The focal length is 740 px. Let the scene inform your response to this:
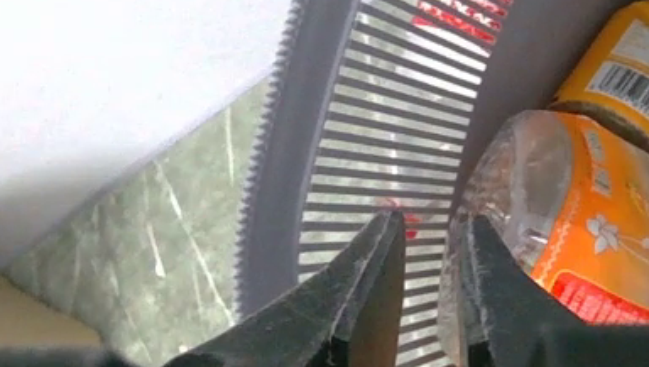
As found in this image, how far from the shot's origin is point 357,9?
0.681ft

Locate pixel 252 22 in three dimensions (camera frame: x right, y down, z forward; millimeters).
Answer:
(-50, -116, 539)

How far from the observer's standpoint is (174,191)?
0.664 m

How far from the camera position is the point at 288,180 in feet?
0.693

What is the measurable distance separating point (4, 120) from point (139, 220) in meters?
0.158

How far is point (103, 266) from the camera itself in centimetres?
71.5

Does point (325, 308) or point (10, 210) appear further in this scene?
point (10, 210)

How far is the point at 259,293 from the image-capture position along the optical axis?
20.8cm

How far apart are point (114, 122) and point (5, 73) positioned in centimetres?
11.4

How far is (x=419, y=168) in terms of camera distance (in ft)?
0.820

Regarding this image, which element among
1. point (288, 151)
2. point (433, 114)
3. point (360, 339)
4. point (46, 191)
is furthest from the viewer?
point (46, 191)

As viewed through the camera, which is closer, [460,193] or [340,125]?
[340,125]

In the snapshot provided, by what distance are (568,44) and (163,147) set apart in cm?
45.2

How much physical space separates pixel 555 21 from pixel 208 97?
39.2 centimetres

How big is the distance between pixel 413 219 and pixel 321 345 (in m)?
0.172

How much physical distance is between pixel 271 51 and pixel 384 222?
0.465 meters

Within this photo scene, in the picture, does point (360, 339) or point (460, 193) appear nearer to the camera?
point (360, 339)

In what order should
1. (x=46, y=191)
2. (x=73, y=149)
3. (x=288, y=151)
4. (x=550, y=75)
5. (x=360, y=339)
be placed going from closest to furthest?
(x=360, y=339), (x=288, y=151), (x=550, y=75), (x=73, y=149), (x=46, y=191)

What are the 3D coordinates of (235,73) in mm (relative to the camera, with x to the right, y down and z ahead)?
(-68, -88, 602)

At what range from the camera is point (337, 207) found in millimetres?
225

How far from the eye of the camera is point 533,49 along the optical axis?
0.277 metres

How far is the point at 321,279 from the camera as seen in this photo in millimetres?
106

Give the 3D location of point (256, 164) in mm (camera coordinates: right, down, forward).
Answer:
(-17, -5, 204)
